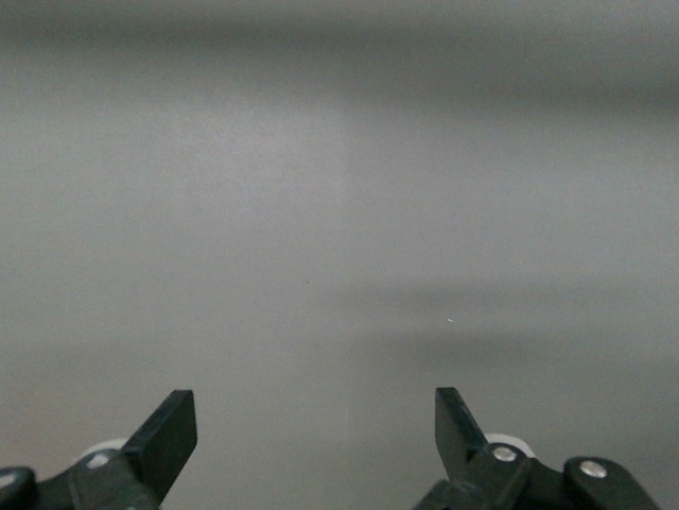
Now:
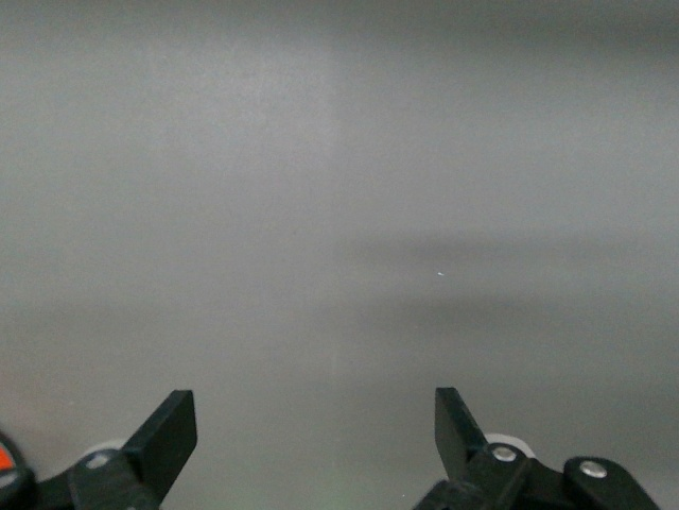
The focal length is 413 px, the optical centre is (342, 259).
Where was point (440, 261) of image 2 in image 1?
[450, 309]
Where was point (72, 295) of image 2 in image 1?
[85, 346]
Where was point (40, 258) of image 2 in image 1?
[56, 309]
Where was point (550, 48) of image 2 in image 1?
[545, 109]
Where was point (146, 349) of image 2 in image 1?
[156, 400]
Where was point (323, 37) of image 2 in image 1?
[335, 100]
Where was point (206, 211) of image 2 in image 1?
[221, 262]
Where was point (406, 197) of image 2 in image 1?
[416, 246]
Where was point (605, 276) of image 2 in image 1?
[611, 321]
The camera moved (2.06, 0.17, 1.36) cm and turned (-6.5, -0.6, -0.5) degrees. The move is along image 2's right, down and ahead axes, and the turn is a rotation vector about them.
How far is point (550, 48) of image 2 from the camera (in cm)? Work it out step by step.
Match in image 1: (545, 109)
Lens distortion: small
With the camera's turn undone = (545, 109) rotated by (6.5, 0.6, 0.5) degrees = (562, 54)
Parallax in x = 562 - 550 = 12 px
Pixels from centre = 562 - 342 = 220 px
Depth = (focal length * move right - pixels from centre * move ahead) / parallax = (413 * 2.06 - 220 * 1.36) / 12 = (850.78 - 299.2) / 12 = 551.58 / 12 = 46.0 cm
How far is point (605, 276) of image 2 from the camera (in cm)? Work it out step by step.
Match in image 1: (611, 321)
Lens distortion: small
With the camera's turn undone = (611, 321) rotated by (6.5, 0.6, 0.5) degrees = (614, 276)
Parallax in x = 614 - 605 = 9 px, too small to triangulate
Depth ≈ 52.7 cm
